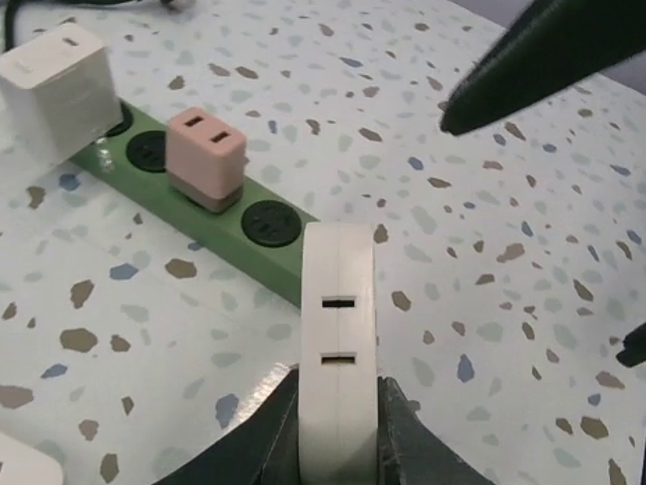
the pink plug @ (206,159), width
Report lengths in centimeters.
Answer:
4.7
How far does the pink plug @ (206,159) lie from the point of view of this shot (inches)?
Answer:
11.4
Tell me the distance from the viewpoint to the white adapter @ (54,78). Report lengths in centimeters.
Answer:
28.1
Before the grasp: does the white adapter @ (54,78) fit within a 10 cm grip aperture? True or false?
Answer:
True.
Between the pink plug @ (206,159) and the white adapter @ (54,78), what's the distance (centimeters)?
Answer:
8.8
